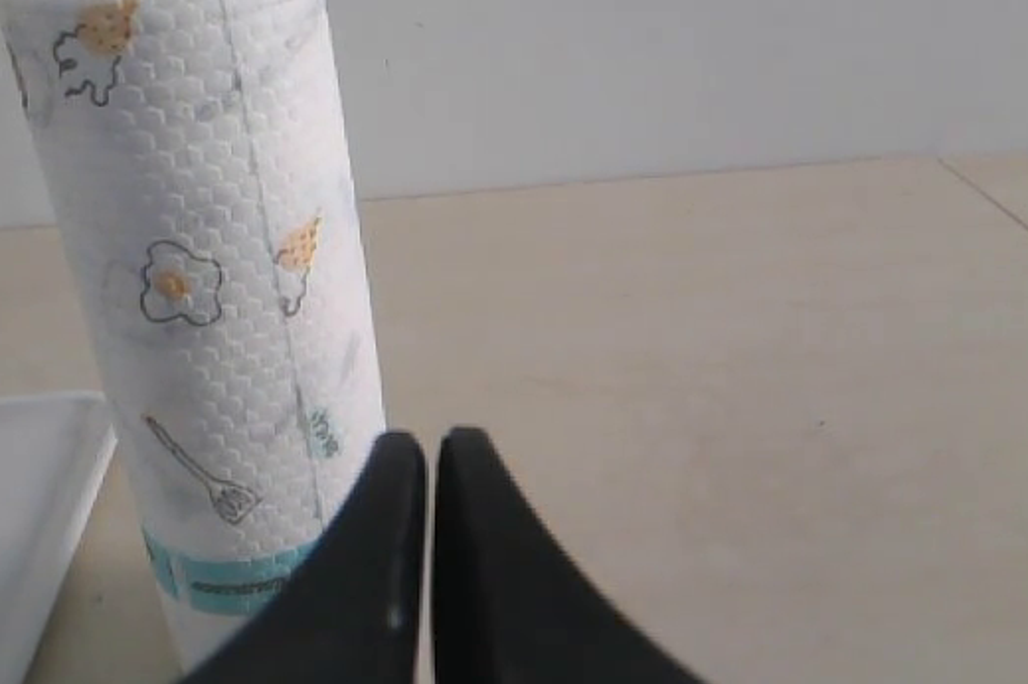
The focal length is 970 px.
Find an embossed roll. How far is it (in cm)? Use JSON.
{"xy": [174, 64], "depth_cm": 22.2}
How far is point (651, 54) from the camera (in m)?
0.66
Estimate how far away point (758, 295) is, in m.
0.55
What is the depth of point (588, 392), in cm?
48.0
